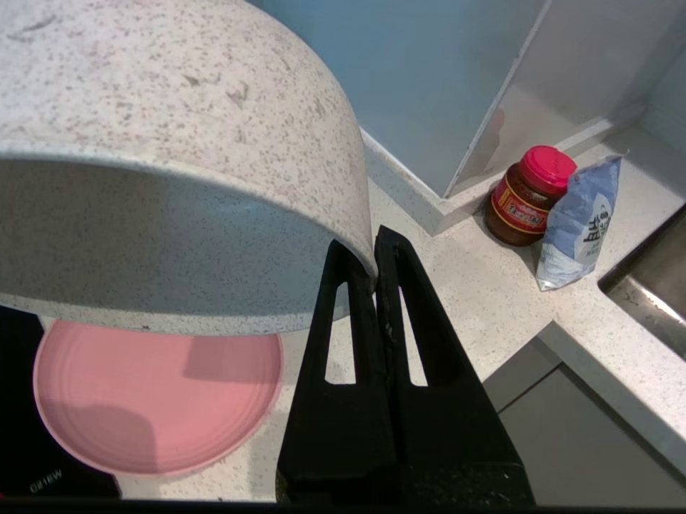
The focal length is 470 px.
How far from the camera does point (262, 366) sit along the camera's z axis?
39.8 centimetres

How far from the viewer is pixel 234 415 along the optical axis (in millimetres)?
374

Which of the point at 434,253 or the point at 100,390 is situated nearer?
the point at 100,390

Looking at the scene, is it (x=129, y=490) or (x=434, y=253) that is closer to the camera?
(x=129, y=490)

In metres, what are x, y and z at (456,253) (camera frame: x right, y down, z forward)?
(0.129, -0.004, 0.539)

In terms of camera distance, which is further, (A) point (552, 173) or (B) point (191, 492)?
(A) point (552, 173)

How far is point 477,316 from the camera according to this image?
19.65 inches

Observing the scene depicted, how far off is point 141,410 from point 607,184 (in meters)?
0.475

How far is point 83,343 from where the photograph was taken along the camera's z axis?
1.249 ft

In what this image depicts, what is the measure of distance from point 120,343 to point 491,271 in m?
0.392

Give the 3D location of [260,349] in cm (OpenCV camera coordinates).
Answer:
(-7.4, 8.2, 40.5)

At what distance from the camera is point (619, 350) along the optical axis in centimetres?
50.4

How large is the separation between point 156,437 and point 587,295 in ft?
1.549

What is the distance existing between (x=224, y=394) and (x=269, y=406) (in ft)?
0.127

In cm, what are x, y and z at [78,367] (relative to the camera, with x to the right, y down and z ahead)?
(-22.0, 9.1, 37.0)

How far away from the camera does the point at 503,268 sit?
539 mm

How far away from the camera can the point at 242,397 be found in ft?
1.260

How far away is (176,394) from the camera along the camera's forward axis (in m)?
0.374

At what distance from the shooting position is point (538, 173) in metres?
0.494

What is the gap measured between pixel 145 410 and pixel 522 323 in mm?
382

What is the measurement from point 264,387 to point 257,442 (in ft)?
0.145
